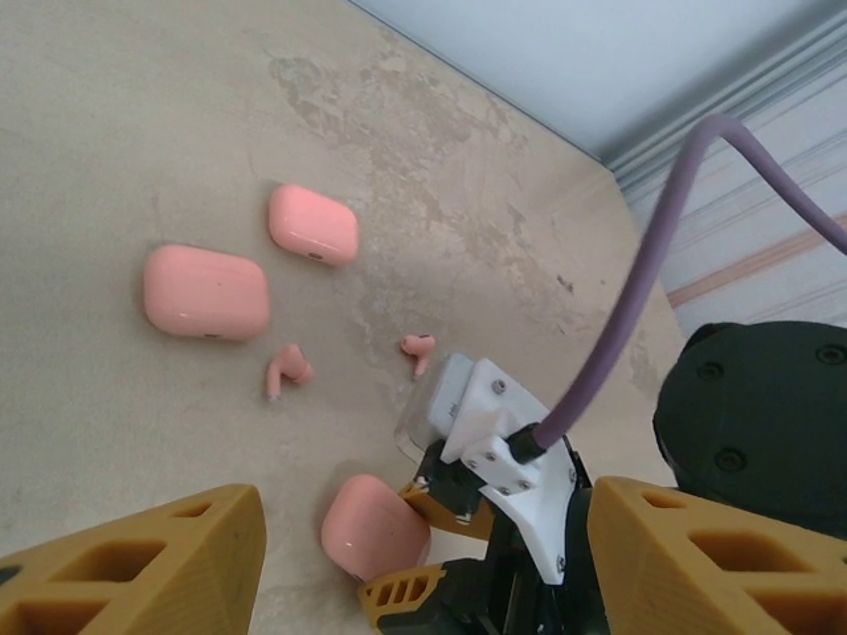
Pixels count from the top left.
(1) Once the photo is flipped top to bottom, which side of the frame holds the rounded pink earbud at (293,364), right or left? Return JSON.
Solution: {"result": "left"}
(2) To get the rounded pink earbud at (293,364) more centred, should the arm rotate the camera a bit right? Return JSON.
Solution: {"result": "no"}
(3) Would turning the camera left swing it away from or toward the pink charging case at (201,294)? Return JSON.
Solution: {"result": "toward"}
